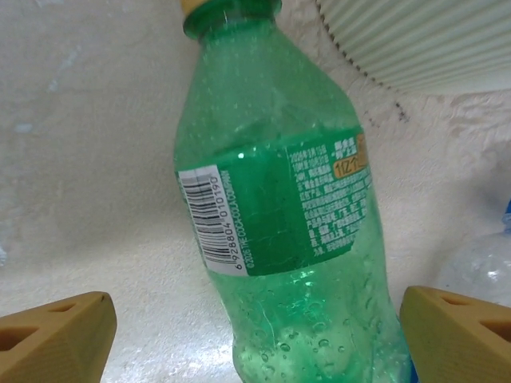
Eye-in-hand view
How would the gripper need to translate, in its own coordinates, for its tips to touch the green bottle at (279, 207)? Give it in centimetres. Don't use digits. -> one centimetre right, three centimetres up and zero centimetres back
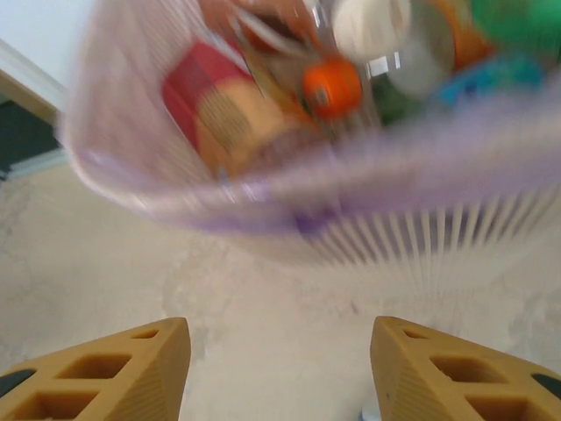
How would the gripper need to translate, in its own coordinates, for its tips to touch the pink bag at (263, 206)? Give it in centimetres. Don't use digits. -> one centimetre left, three centimetres up and two centimetres forward
